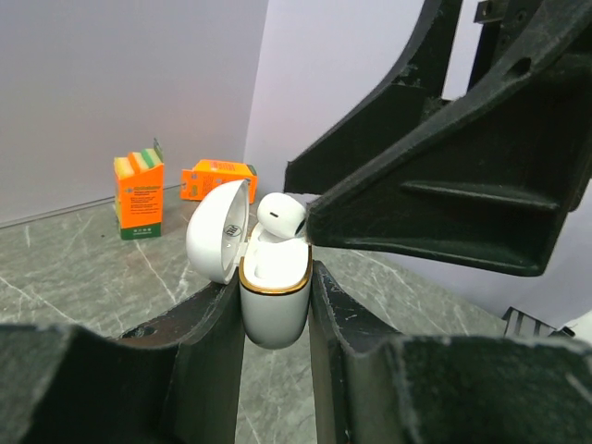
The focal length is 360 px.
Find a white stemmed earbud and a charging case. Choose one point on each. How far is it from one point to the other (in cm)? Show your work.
White stemmed earbud: at (280, 213), depth ≈ 12.7 cm
Charging case: at (274, 265), depth ≈ 11.5 cm
Gap in the image plane ≈ 1.7 cm
Depth gap = 12.7 - 11.5 = 1.2 cm
Straight-line distance = √(gap in the image plane² + depth gap²) = √(1.7² + 1.2²) = 2.1 cm
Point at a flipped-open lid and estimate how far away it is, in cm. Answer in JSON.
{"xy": [216, 230], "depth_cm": 10.2}
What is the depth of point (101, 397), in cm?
4.1
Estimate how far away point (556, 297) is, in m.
0.635
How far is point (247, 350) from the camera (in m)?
0.473
